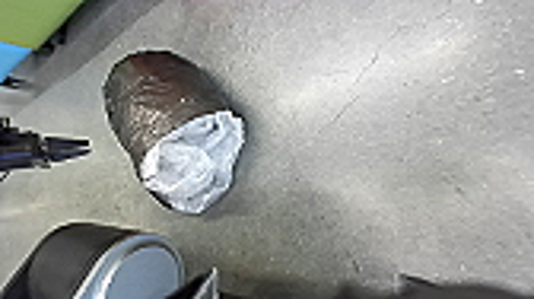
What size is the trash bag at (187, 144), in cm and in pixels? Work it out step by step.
Real size ≈ 37.2 cm
Opposite edges: (125, 58), (221, 192)
Size in pixels = √((221 - 125)² + (192 - 58)²) = 165 px
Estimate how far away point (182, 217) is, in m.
0.778
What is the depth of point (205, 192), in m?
0.658
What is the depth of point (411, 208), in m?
0.481
